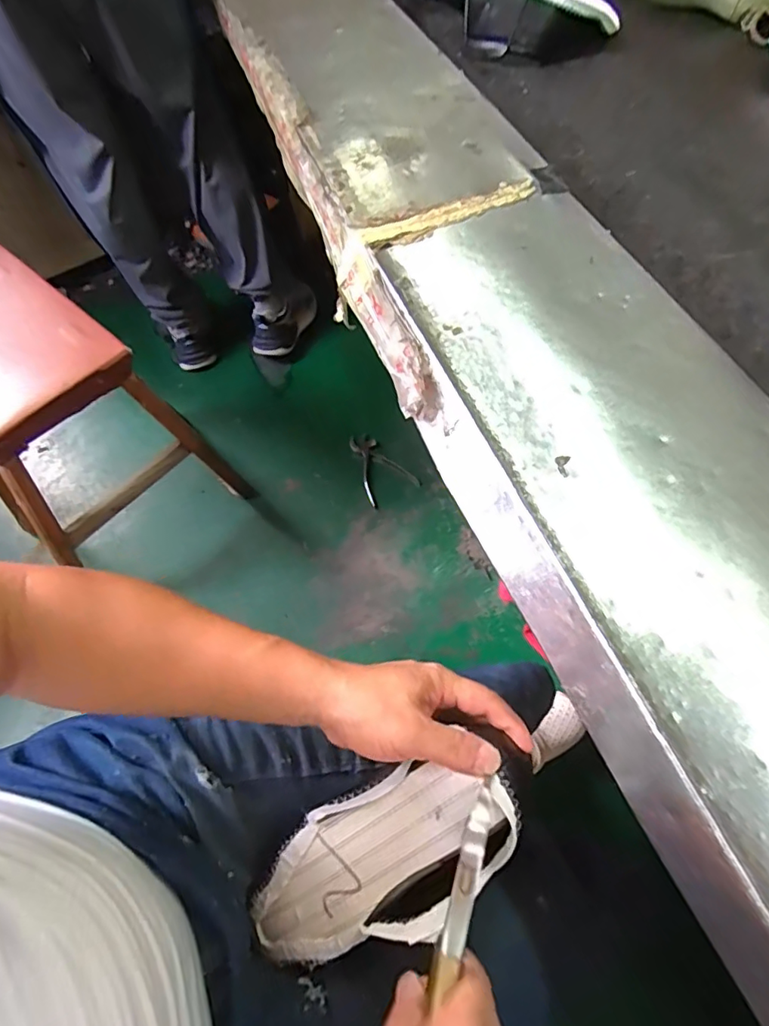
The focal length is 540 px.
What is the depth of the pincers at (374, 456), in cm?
118.6
